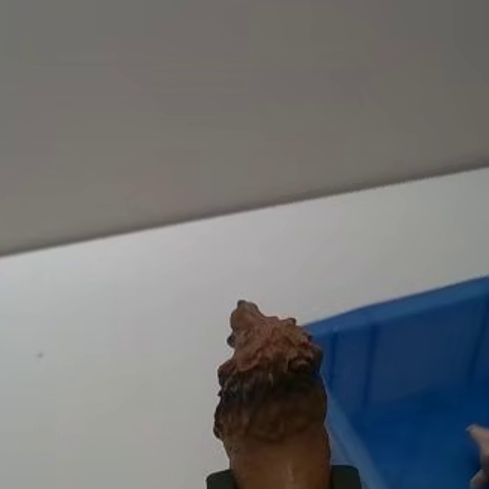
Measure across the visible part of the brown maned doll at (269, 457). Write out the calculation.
Actual span: about 2.9 cm
Endpoints: (229, 461), (329, 453)
Span in the image = sqrt((329 - 229)^2 + (461 - 453)^2) = 100 px
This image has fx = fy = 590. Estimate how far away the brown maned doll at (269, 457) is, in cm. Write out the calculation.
Depth = focal length * actual span / span in the image = 590 * 2.9 / 100 = 17.1 cm
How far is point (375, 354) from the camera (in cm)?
31.1
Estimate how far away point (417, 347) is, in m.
0.319
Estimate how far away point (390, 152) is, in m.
0.568
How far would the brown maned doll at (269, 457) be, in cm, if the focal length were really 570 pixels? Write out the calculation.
Depth = focal length * actual span / span in the image = 570 * 2.9 / 100 = 16.5 cm
